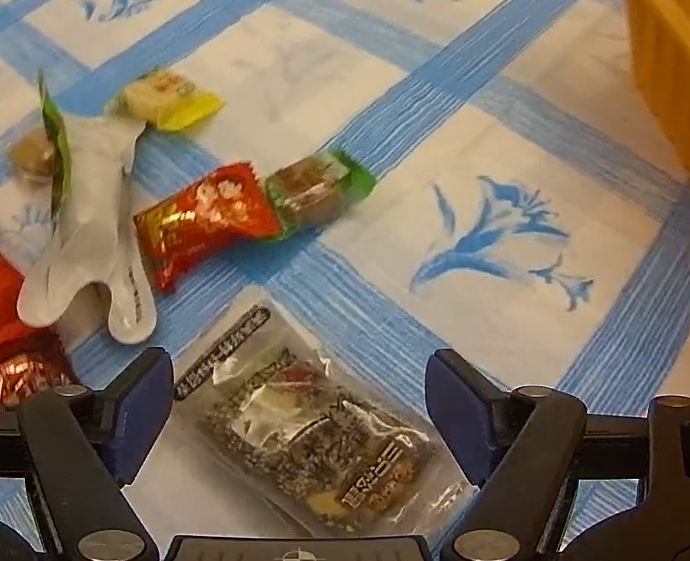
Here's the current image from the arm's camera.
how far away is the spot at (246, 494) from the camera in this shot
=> 17.0 cm
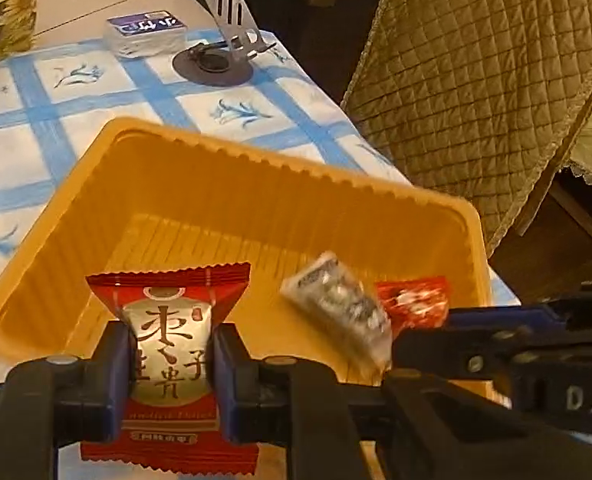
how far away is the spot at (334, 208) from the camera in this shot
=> 40.2 cm
